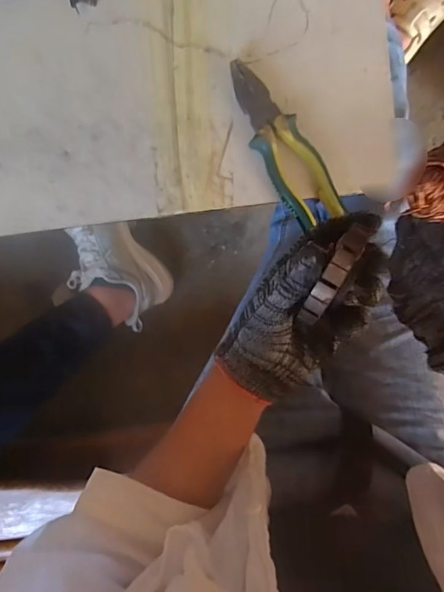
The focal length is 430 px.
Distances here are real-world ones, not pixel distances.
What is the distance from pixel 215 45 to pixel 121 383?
22.90 inches

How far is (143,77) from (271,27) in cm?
13.6

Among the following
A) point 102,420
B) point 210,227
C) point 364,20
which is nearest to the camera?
point 364,20

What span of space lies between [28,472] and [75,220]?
0.425 meters

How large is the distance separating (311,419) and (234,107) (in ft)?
1.076

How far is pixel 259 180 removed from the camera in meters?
0.452

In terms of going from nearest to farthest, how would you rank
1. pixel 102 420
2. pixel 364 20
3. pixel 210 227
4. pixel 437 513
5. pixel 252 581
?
pixel 252 581 < pixel 437 513 < pixel 364 20 < pixel 102 420 < pixel 210 227

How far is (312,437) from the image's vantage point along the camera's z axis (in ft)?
1.397

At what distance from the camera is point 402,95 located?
0.672 metres

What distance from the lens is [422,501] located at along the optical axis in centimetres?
31.6

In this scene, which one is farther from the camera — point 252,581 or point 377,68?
point 377,68

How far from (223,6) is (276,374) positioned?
37.2 cm

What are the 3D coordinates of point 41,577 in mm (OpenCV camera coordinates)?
(-119, 187, 280)

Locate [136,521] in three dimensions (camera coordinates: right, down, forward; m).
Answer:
(-0.062, 0.166, 0.311)

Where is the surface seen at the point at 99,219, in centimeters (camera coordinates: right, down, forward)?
(-13.1, -8.1, 47.2)

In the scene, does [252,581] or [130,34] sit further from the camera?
[130,34]

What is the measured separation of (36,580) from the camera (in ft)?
0.912

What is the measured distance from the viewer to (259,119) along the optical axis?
44.1cm

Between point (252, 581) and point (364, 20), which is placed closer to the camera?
point (252, 581)

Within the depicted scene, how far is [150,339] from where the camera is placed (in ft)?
2.813

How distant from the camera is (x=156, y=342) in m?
0.869

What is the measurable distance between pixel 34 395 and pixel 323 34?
2.046 feet

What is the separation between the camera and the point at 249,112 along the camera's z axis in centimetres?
44.3
